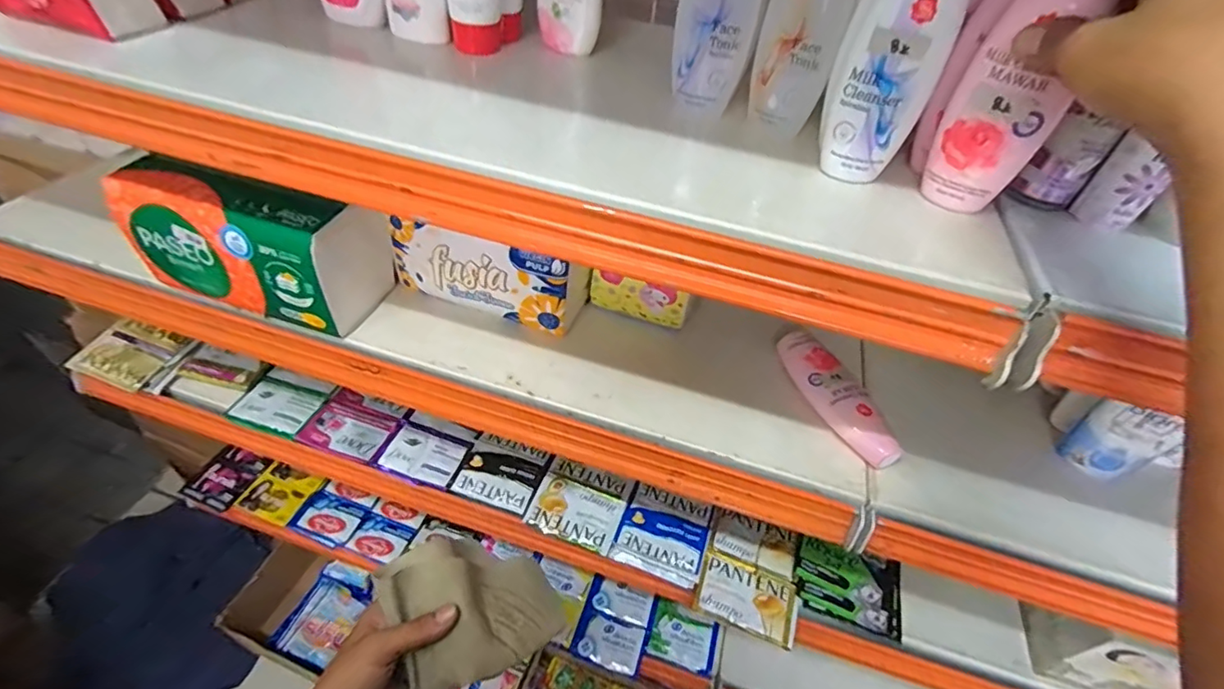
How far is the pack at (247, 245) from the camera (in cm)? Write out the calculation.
Endpoints: (105, 201), (395, 283)
Actual size ≈ 26.2 cm
Apparent size = √((395 − 105)² + (283 − 201)²) = 301 px
Focal length ≈ 540 px
Distance from the camera = focal length × actual size ÷ apparent size = 540 × 26.2 ÷ 301 = 47.0 cm
